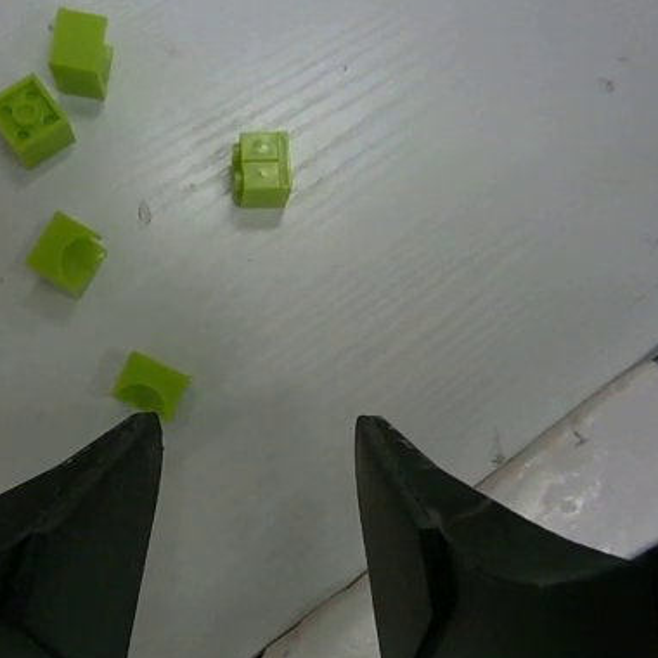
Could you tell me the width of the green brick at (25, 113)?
Something like 1.6cm.
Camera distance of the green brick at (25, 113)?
Around 17.6cm.
